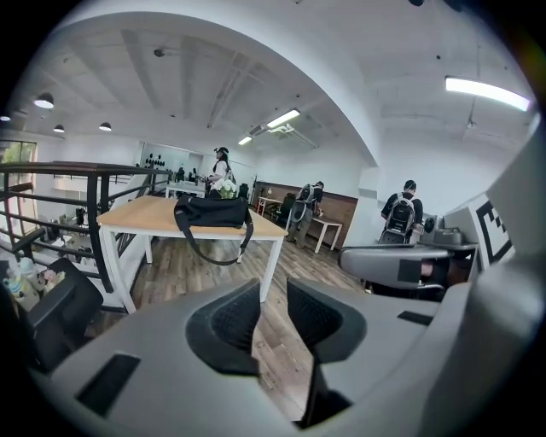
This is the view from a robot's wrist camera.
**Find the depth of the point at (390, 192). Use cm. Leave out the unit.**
197.3

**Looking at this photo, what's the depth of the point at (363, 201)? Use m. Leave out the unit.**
2.451

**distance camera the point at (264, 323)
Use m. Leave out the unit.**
0.870

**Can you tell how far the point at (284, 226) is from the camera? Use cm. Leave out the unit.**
404.9

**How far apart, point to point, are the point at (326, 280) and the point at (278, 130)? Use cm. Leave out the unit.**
370.0

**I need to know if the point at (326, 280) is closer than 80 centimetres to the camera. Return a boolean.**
False

